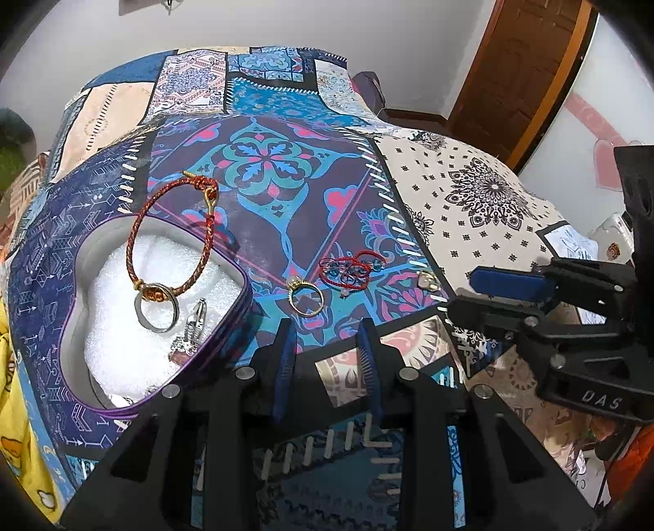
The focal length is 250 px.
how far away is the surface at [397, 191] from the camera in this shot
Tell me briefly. Close to 20.6 centimetres.
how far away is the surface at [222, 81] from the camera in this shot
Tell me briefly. Close to 39.9 centimetres.
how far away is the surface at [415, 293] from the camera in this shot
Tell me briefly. Close to 16.1 centimetres.
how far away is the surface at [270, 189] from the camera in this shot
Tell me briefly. Close to 16.4 centimetres.
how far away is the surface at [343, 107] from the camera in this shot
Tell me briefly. Close to 51.0 centimetres.
